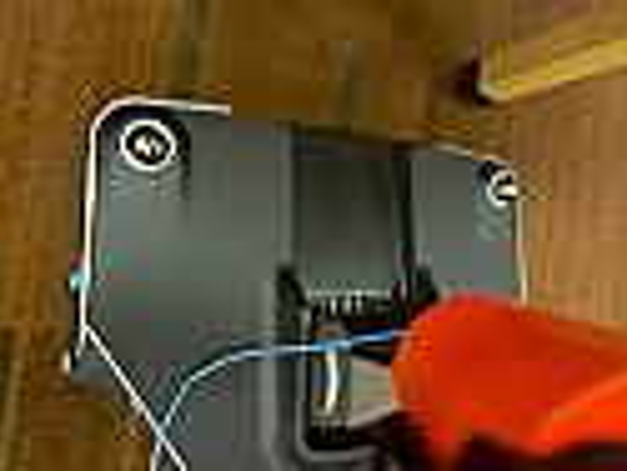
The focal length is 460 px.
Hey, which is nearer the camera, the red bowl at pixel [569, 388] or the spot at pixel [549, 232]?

The red bowl at pixel [569, 388].

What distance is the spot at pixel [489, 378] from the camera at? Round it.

About 14 cm from the camera.

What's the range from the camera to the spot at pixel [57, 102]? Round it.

Roughly 71 cm from the viewpoint.

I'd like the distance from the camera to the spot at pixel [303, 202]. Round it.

That's 60 cm.

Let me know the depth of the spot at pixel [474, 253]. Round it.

It's about 70 cm away.

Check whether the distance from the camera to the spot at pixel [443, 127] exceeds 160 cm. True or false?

false

